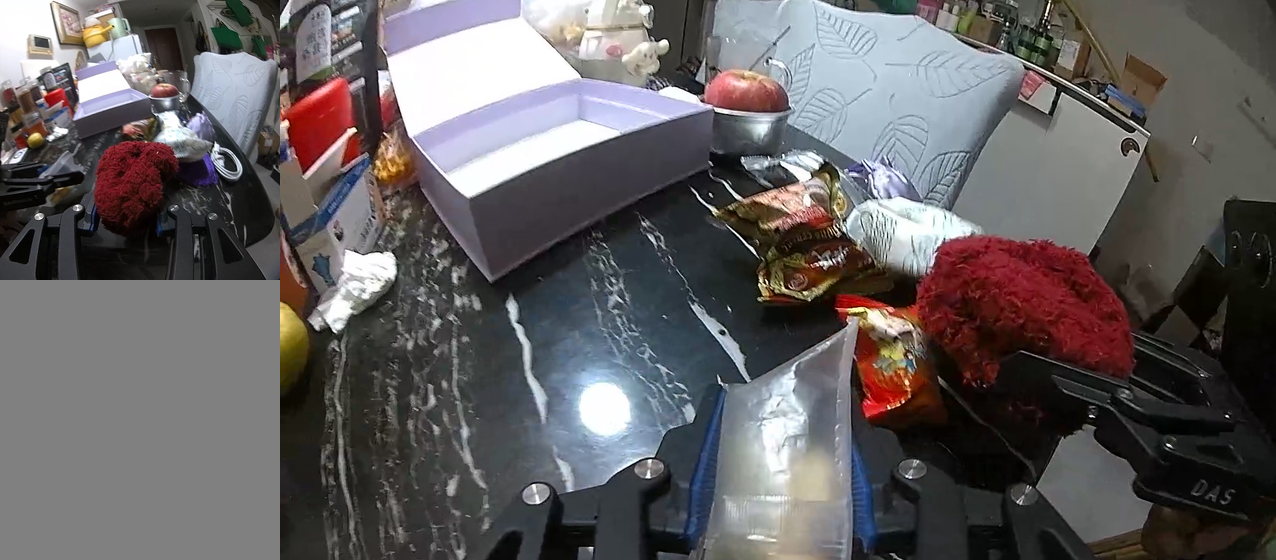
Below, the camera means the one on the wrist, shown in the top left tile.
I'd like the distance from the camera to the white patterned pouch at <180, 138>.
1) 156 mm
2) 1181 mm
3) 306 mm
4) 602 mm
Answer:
1)
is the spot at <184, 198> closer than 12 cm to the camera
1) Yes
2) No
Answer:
2)
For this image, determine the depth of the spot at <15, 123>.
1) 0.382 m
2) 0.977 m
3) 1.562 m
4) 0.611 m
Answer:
1)
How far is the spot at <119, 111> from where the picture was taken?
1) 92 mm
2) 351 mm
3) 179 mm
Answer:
2)
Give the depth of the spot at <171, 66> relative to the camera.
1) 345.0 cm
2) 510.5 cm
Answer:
1)
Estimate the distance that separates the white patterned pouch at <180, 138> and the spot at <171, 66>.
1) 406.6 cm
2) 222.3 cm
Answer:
1)
